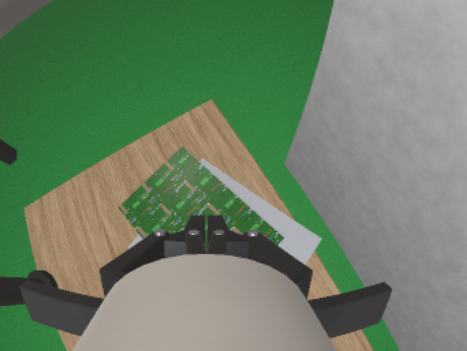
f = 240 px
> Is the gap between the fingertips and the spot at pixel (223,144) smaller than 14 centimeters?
no
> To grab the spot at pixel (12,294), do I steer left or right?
left
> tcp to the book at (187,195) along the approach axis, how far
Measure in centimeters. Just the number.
28.5
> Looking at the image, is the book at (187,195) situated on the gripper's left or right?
left
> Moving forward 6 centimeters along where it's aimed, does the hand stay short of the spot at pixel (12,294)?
yes
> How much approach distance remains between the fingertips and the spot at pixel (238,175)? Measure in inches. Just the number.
12.0
